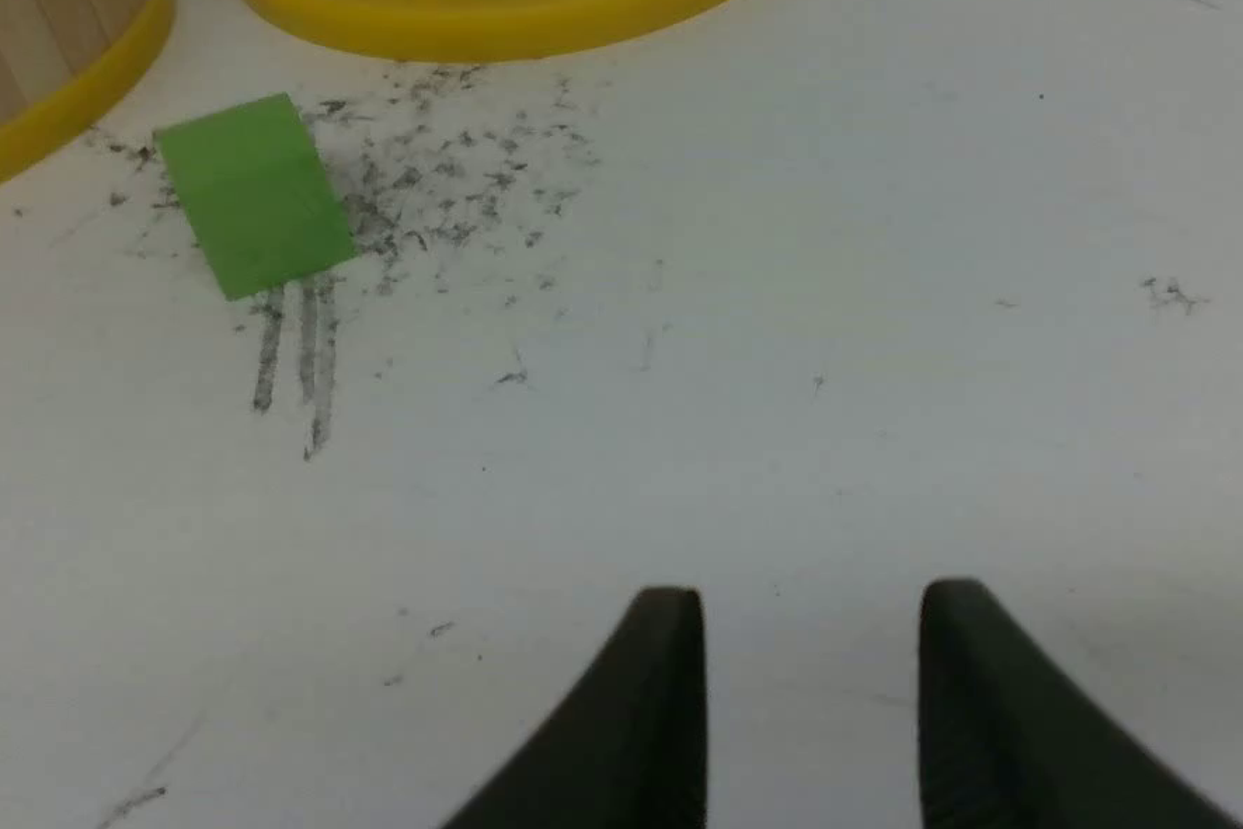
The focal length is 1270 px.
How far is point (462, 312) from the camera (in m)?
0.325
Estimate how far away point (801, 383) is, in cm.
30.0
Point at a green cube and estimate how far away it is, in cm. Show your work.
Pixel: (246, 170)
Edge pixels: (225, 112), (288, 280)
Size in pixels = √((288 - 225)² + (280 - 112)²) = 179 px
True size ≈ 4.5 cm
Distance = focal length · true size / size in pixels = 1270 · 4.5 / 179 = 31.9 cm
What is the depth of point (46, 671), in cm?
25.5
